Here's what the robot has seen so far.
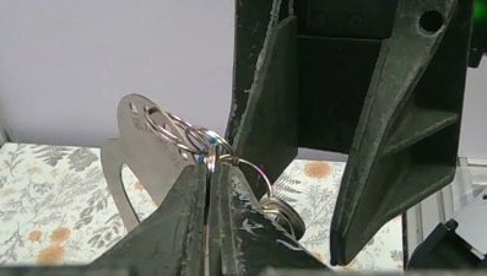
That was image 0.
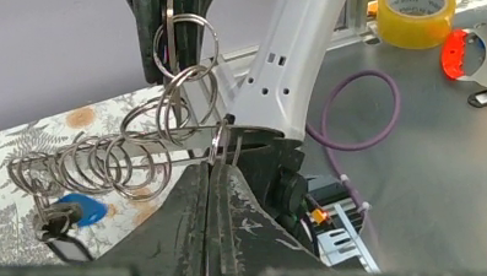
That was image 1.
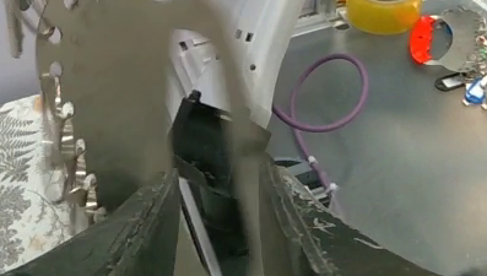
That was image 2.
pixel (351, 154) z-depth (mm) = 603
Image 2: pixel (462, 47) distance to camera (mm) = 698
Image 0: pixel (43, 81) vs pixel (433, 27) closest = pixel (433, 27)
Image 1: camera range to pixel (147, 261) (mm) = 80
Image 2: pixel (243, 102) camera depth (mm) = 437
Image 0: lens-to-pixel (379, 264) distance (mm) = 670
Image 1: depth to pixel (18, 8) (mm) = 631
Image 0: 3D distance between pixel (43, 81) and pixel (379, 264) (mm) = 615
